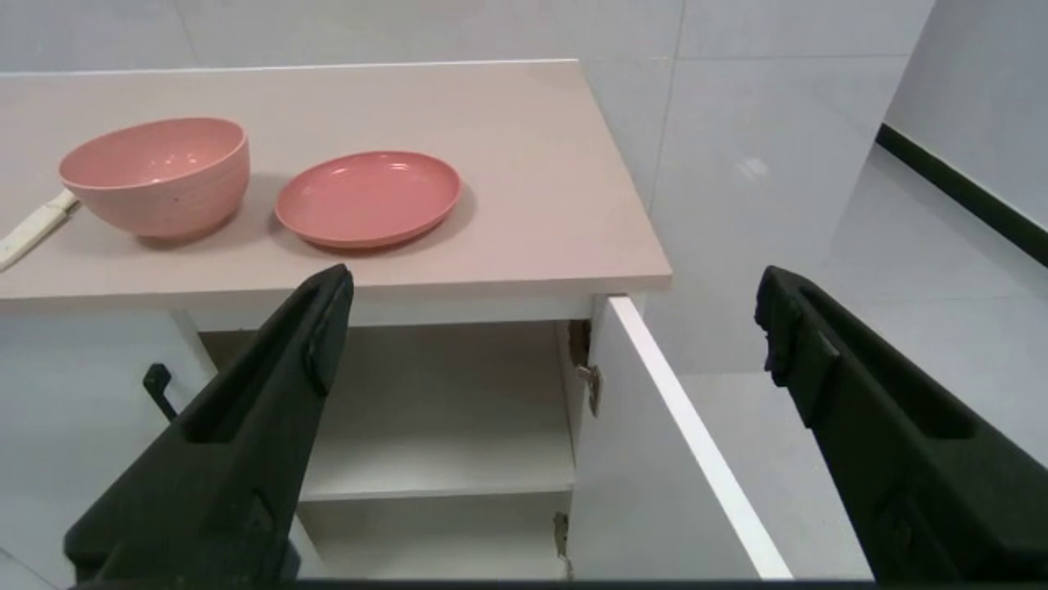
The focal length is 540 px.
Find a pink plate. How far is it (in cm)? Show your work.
Pixel: (372, 197)
Endpoints: (279, 199), (457, 199)
Size in the image = 457 - 279 = 178 px
Actual size ≈ 16.8 cm
Depth = focal length * actual size / size in the image = 540 * 16.8 / 178 = 51.0 cm
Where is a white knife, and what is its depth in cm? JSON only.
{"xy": [56, 210], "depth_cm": 51.1}
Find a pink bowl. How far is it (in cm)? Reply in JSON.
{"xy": [140, 171], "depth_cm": 50.6}
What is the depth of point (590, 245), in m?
0.46
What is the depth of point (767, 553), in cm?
28.7
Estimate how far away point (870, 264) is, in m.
1.58
